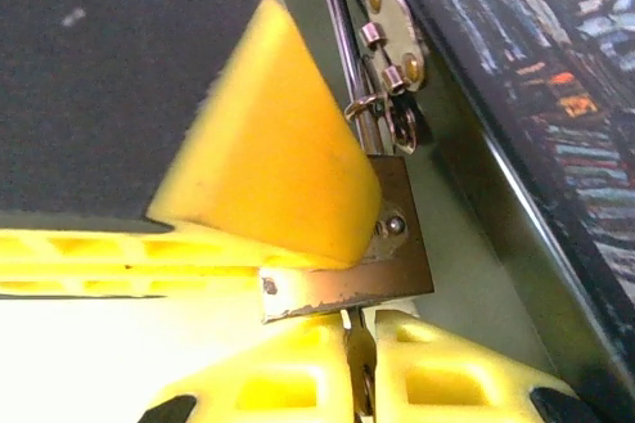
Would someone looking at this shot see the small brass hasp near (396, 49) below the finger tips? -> no
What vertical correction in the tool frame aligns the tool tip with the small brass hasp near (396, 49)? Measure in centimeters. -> 4.9 cm up
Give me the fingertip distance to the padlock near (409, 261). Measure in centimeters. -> 1.9 cm
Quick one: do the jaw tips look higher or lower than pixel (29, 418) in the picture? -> higher
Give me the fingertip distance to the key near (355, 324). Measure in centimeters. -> 0.9 cm
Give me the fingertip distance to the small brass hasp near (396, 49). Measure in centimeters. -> 5.4 cm
